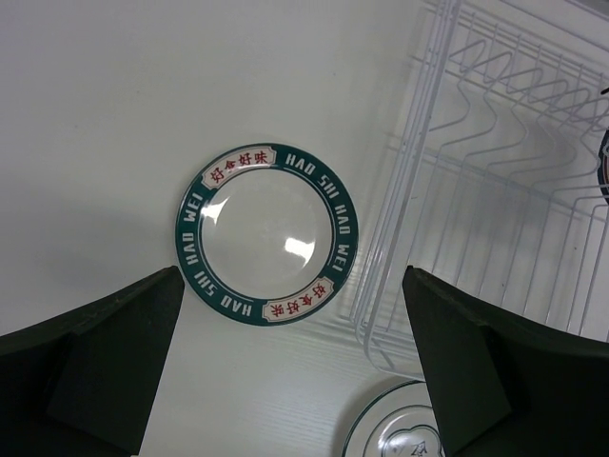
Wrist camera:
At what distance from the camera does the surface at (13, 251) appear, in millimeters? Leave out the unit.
339

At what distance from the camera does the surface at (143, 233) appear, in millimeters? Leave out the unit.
359

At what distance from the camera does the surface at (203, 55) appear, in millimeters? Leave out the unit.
374

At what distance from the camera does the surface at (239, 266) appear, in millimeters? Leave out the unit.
373

